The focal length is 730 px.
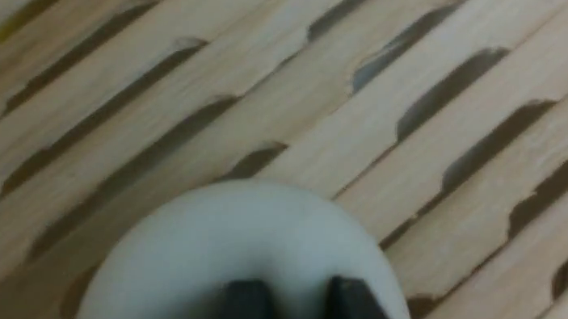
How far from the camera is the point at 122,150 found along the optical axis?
0.461ft

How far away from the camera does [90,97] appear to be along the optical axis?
0.15m

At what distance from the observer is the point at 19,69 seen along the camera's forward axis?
14.9 centimetres

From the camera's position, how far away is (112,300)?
0.11 m

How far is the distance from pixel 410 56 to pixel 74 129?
6.9 cm

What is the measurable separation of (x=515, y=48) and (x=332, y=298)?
0.220 feet

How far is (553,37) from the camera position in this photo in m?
0.14

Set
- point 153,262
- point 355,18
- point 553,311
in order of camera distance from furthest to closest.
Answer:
1. point 355,18
2. point 553,311
3. point 153,262

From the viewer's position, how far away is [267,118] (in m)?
0.14

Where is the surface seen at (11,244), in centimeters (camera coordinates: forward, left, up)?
(13.8, 5.2, -1.6)

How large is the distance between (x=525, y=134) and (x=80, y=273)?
0.09m

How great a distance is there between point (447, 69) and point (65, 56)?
0.256ft

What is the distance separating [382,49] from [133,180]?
0.186 feet

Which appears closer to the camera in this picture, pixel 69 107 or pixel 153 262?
pixel 153 262

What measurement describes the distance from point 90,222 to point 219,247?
0.132 ft

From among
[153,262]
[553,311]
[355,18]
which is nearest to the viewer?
[153,262]

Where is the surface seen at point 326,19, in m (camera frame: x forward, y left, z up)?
(0.153, -0.009, 0.029)

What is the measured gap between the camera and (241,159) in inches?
5.59

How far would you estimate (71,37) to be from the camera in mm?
151

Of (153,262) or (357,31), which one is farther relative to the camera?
(357,31)

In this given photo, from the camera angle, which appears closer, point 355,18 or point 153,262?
point 153,262

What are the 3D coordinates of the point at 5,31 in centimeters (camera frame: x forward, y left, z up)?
(15.3, 5.9, 2.7)

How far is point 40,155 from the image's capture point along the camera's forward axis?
14.5cm
